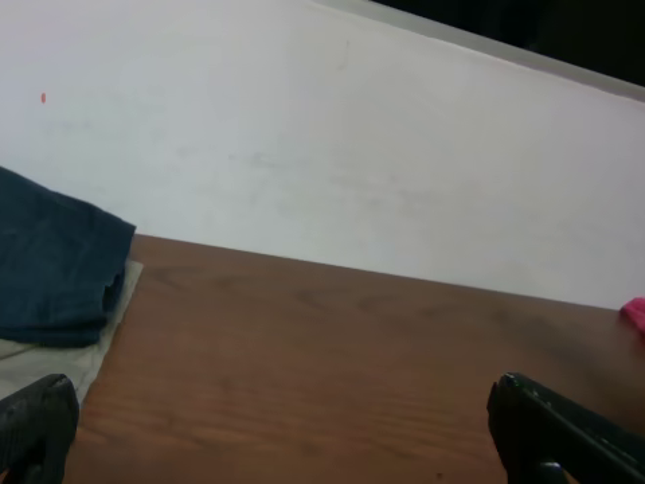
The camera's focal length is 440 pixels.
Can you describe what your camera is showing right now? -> Two black gripper fingers are over a brown wooden surface, with dark blue and pale folded fabric at the left, a small pink item at the right edge and a white wall or panel behind.
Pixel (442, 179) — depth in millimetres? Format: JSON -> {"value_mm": 661}
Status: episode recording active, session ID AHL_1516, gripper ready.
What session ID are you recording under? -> AHL_1516
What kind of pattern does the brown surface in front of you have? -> Wood grain
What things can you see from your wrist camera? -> Folded cloths, a wooden surface, a white wall, black gripper fingers and a bit of pink
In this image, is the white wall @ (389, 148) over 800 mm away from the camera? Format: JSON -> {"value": false}
